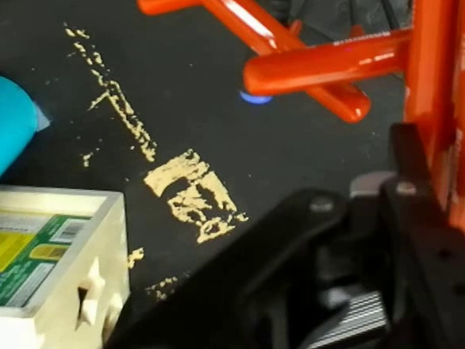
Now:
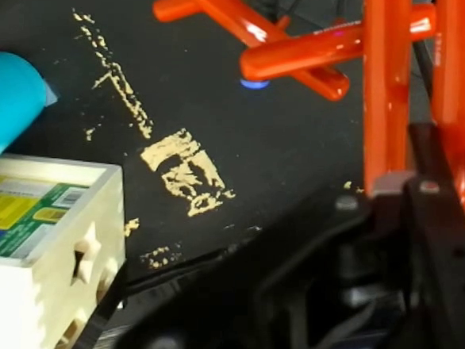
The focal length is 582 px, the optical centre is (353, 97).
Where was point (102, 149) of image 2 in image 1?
[101, 175]
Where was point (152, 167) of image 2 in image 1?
[157, 192]
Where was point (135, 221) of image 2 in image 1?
[139, 251]
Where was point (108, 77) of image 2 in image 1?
[106, 97]
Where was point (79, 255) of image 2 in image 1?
[82, 293]
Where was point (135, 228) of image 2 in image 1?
[139, 258]
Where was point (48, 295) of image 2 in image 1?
[53, 345]
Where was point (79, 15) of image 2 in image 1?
[72, 30]
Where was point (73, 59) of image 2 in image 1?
[66, 78]
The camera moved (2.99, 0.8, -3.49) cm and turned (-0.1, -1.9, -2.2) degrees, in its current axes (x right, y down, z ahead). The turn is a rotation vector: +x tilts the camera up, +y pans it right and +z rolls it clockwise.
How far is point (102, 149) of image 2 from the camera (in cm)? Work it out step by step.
Same point in image 1: (101, 175)
Lens distortion: small
With the camera's turn undone = (101, 175) rotated by (0.1, 1.9, 2.2) degrees = (121, 164)
Disparity in x = 121 - 102 = 19 px
Pixels from centre = 121 - 353 = -232 px
Depth = (focal length * move right - pixels from centre * move ahead) / disparity = (582 * 2.99 - (-232) * (-3.49)) / 19 = (1740.18 - 809.68) / 19 = 930.5 / 19 = 49.0 cm
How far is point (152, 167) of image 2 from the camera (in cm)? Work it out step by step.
Same point in image 1: (157, 192)
Lens distortion: small
With the camera's turn undone = (157, 192) rotated by (0.1, 1.9, 2.2) degrees = (175, 183)
Disparity in x = 175 - 152 = 23 px
Pixels from centre = 175 - 353 = -178 px
Depth = (focal length * move right - pixels from centre * move ahead) / disparity = (582 * 2.99 - (-178) * (-3.49)) / 23 = (1740.18 - 621.22) / 23 = 1118.96 / 23 = 48.7 cm
